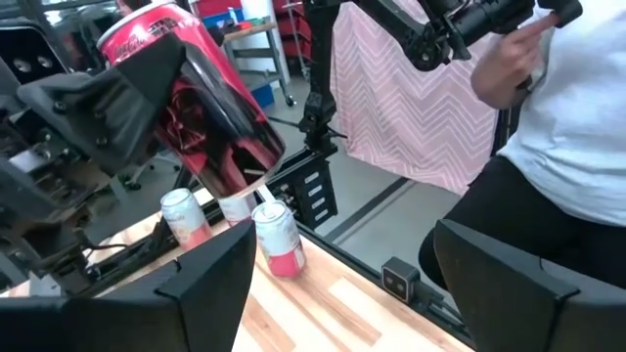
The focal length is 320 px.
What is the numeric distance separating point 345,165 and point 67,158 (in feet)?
7.938

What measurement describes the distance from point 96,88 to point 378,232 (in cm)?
170.6

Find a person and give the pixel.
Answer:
(558, 127)

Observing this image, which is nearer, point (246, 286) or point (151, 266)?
point (246, 286)

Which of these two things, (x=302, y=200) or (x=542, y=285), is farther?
(x=302, y=200)

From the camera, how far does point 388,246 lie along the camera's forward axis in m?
1.661

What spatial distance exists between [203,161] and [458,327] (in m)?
0.373

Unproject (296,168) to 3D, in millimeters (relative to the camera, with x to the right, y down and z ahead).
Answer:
(-51, -29, 847)

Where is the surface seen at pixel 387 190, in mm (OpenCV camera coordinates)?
(480, 71, 2120)

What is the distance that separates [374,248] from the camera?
1677mm

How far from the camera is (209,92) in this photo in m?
0.195

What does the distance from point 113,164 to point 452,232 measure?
0.588 ft

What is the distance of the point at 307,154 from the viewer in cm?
88.7

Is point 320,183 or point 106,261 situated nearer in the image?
point 106,261

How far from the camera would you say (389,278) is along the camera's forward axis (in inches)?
17.33

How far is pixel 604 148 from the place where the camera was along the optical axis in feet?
1.566

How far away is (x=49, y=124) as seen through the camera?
0.162 meters

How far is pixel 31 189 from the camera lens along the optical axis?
0.521ft
